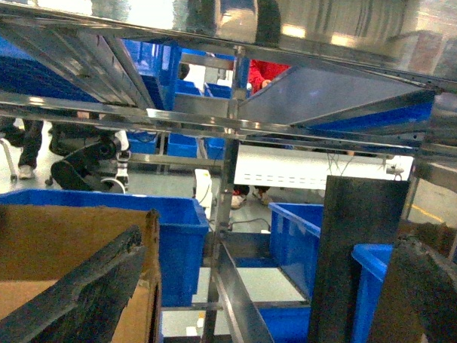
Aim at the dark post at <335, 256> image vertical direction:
down
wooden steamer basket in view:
no
